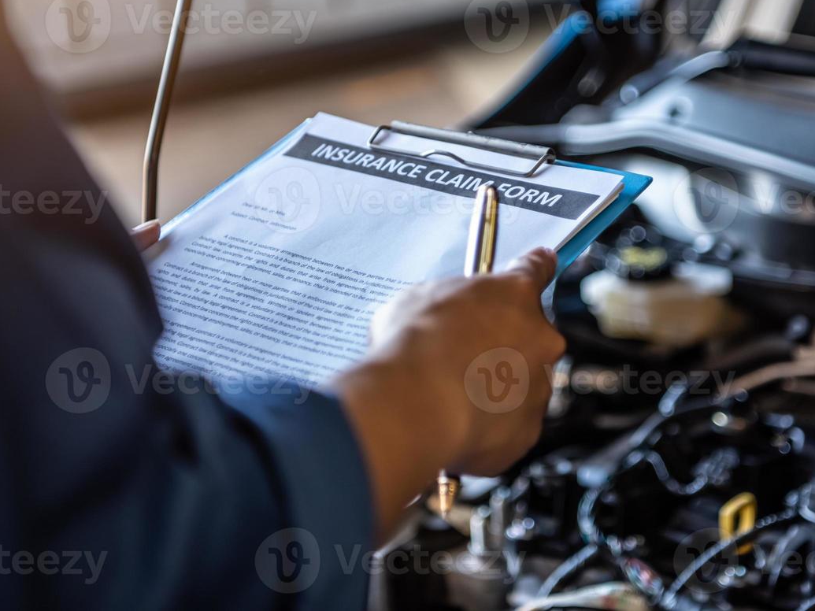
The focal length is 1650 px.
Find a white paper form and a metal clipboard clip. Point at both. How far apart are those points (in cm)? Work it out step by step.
White paper form: pixel (339, 245), depth: about 82.2 cm
Metal clipboard clip: pixel (468, 142), depth: about 87.0 cm
Offset across the image: about 8.2 cm
Depth offset = 87.0 - 82.2 = 4.8 cm
Distance = sqrt(offset across the image^2 + depth offset^2) = sqrt(8.2^2 + 4.8^2) = 9.5 cm
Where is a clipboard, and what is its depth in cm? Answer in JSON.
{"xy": [476, 143], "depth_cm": 86.7}
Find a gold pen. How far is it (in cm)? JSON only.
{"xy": [473, 268], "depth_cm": 77.7}
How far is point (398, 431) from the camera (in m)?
0.68
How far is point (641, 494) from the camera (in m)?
0.99
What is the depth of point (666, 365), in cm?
117.6
